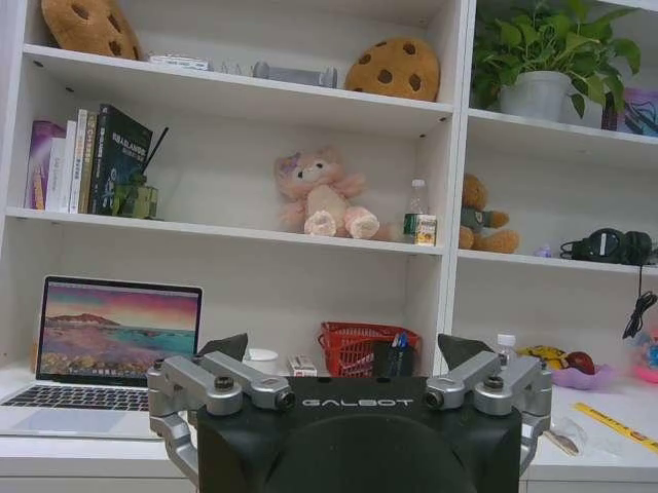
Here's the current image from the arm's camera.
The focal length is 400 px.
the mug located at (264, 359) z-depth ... 764 mm
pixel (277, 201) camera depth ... 1146 mm
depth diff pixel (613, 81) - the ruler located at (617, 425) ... 201 mm
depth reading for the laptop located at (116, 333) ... 784 mm
